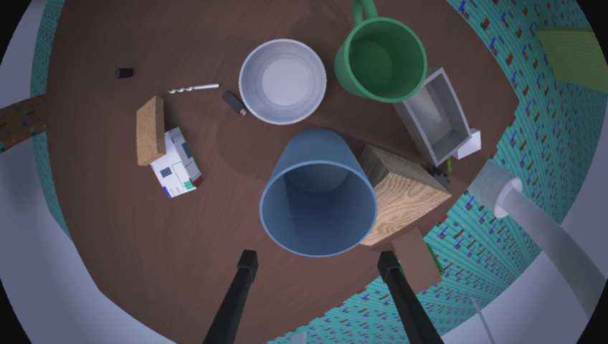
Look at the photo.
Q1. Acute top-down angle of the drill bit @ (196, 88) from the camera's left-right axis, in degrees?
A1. approximately 2 degrees

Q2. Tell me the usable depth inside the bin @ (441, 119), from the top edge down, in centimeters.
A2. approximately 3.6 cm

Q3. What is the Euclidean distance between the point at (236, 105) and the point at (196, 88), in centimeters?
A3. approximately 6.0 cm

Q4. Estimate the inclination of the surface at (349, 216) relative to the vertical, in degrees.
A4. approximately 1 degree

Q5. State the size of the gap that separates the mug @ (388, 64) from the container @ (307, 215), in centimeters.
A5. approximately 4.8 cm

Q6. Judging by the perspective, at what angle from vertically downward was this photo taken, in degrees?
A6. approximately 24 degrees

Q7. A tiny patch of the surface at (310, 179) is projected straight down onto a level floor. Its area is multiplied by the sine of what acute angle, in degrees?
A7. approximately 90 degrees

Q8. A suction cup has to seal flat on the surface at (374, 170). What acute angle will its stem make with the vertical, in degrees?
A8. approximately 90 degrees

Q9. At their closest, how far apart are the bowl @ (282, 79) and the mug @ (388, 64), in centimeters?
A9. approximately 1.3 cm

